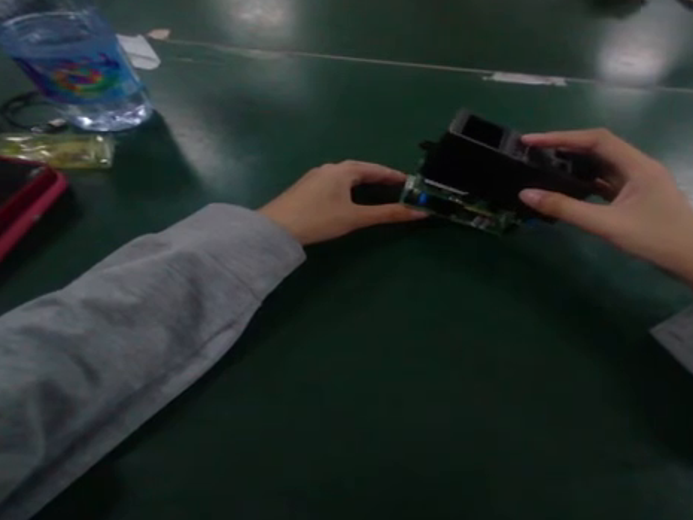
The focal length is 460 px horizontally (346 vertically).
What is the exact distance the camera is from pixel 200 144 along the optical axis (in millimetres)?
4349

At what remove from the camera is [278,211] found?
305 mm

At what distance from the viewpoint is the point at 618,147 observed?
24.1 centimetres

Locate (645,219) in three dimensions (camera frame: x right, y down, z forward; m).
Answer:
(0.165, -0.030, 0.228)

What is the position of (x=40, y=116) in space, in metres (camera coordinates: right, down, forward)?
(-0.281, -0.181, 0.492)

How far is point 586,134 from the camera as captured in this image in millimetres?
247

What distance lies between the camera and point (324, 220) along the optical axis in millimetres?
305

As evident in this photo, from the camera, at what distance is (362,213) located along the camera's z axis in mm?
318

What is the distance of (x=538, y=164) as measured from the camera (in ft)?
0.837

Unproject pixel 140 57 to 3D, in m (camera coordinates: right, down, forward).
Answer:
(-0.215, -0.290, 0.541)

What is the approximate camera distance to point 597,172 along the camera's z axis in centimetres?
26.7

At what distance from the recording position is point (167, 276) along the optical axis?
0.894 feet
